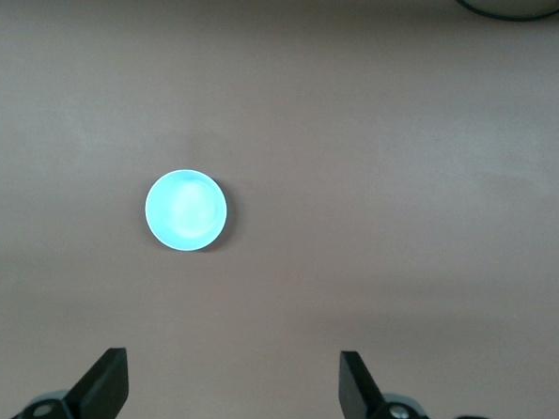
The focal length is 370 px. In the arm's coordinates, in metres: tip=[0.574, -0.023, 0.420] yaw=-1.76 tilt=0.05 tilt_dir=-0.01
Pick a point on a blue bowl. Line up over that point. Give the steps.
Blue bowl: at (186, 206)
Where the gripper would land: (253, 245)
Offset right in the picture ≈ -0.105 m
Offset up in the picture ≈ 0.064 m
Picture right, in the arm's axes = (cos(yaw), sin(yaw)) = (cos(-1.76), sin(-1.76)) = (-0.188, -0.982)
Picture up, in the arm's axes = (-sin(yaw), cos(yaw)) = (0.982, -0.188)
Move = offset right × picture right + offset up × picture up = -0.105 × (-0.188, -0.982) + 0.064 × (0.982, -0.188) = (0.083, 0.091) m
Goal = tip + move = (0.574, -0.023) + (0.083, 0.091) = (0.657, 0.068) m
Distance to move = √(0.083² + 0.091²) = 0.123 m
Lined up already (within 0.02 m)? 0.123 ≥ 0.02, so no
